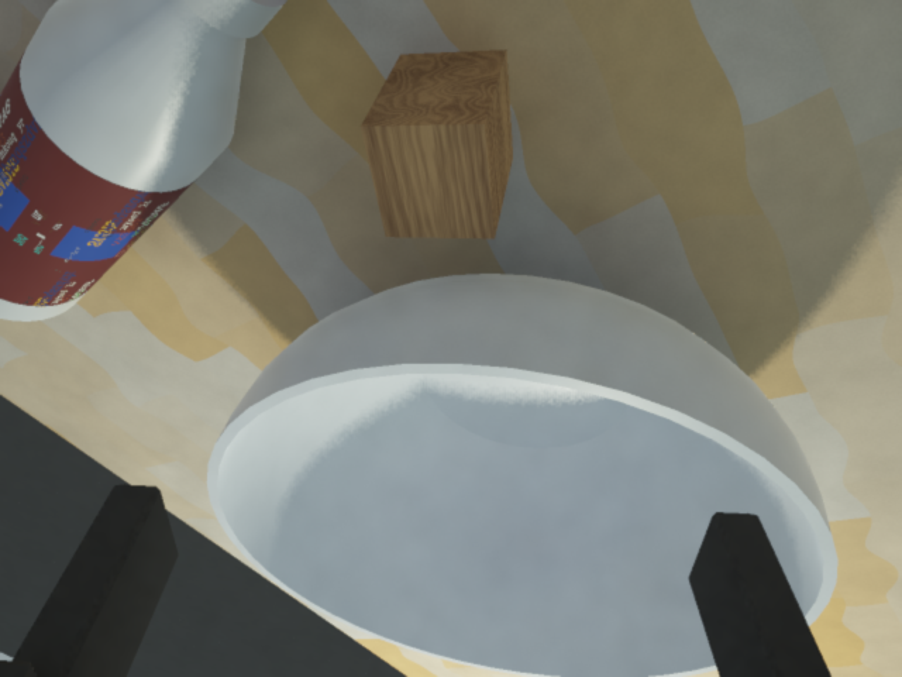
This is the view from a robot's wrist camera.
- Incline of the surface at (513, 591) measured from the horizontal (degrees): 70
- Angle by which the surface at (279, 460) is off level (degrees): 70
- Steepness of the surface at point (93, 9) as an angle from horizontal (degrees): 62
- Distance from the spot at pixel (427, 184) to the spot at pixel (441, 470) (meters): 0.20
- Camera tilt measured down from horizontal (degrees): 43
